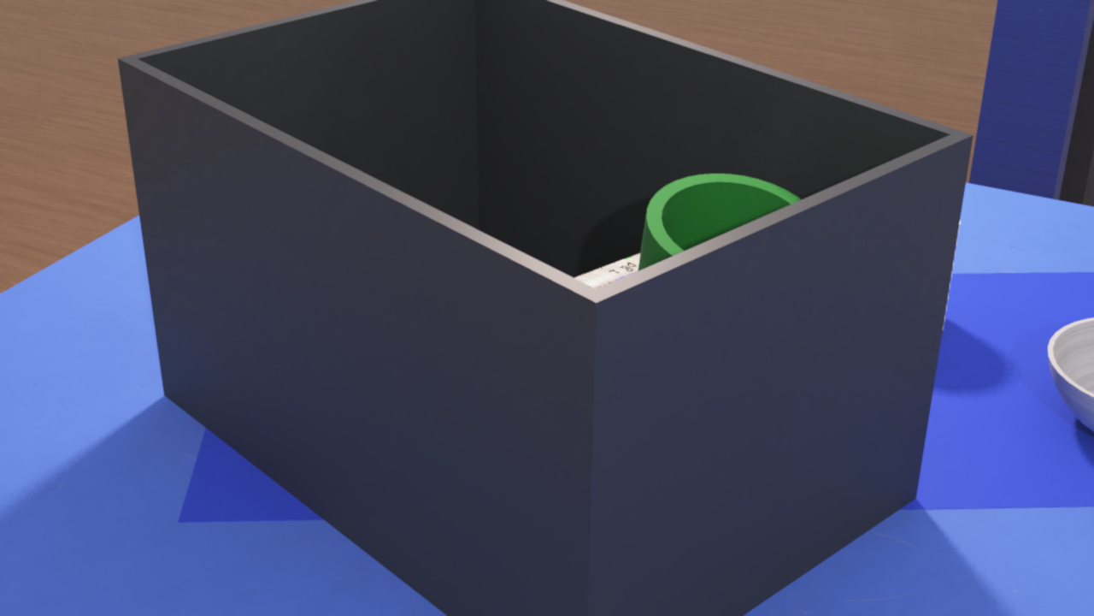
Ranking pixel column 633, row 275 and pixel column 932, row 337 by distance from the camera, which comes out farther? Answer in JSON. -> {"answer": "pixel column 932, row 337"}
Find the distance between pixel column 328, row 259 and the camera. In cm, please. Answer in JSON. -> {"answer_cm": 71.5}
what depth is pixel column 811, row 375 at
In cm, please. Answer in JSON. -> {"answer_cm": 70.4}
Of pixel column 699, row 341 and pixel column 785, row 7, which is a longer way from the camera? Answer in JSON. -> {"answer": "pixel column 785, row 7"}
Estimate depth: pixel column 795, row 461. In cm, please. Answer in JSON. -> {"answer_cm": 72.4}
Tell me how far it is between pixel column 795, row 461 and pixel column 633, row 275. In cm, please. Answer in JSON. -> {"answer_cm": 18.1}
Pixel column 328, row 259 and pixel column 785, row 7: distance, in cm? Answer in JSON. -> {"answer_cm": 369.9}
